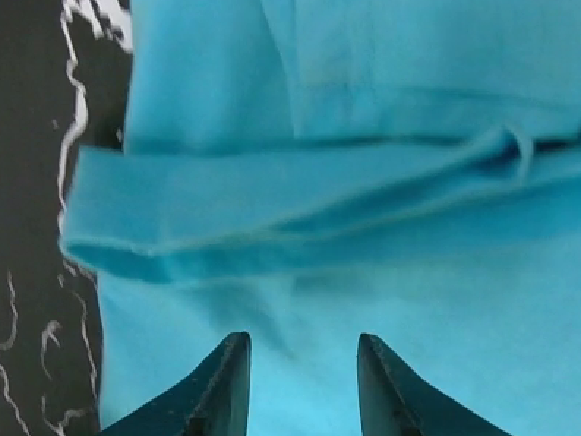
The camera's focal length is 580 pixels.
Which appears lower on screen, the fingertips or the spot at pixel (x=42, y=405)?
The spot at pixel (x=42, y=405)
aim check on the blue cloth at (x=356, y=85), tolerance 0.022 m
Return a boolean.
False
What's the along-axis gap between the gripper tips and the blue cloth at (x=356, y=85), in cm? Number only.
4.1
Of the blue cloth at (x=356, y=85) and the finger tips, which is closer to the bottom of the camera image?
The finger tips
